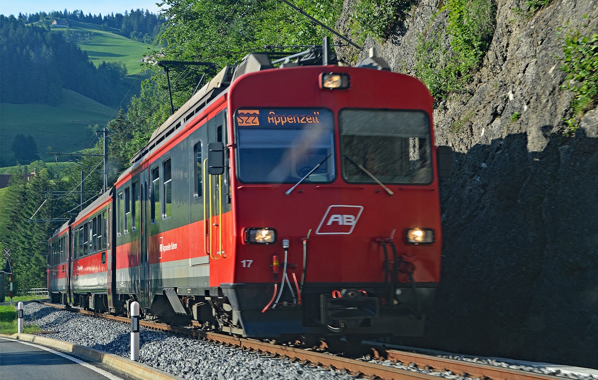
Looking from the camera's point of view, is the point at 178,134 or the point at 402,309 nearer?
the point at 402,309

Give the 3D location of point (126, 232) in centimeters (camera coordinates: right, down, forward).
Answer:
(-385, 94, 1583)

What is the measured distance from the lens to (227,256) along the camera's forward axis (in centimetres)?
855

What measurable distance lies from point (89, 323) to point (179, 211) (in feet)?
30.4

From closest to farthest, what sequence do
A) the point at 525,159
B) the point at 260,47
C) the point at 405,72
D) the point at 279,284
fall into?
1. the point at 279,284
2. the point at 525,159
3. the point at 405,72
4. the point at 260,47

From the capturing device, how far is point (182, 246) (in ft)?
35.7

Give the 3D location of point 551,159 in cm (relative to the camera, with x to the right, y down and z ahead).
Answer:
(347, -42, 977)

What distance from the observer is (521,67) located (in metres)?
11.5

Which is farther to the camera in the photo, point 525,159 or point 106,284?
point 106,284

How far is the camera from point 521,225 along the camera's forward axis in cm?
1001

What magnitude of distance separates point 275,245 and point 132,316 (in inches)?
118

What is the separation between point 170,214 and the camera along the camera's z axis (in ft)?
38.4

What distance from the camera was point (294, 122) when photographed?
862 cm

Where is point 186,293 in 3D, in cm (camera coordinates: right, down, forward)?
(-170, 155, 1074)

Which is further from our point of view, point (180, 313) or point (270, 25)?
point (270, 25)

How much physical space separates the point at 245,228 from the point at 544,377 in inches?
146

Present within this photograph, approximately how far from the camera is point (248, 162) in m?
8.52

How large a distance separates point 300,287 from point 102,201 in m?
12.6

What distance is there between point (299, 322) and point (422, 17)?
10.2 m

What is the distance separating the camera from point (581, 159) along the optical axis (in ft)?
29.4

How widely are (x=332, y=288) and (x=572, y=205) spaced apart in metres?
3.21

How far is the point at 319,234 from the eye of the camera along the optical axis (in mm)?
8500

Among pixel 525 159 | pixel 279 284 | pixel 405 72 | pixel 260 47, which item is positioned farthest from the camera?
pixel 260 47
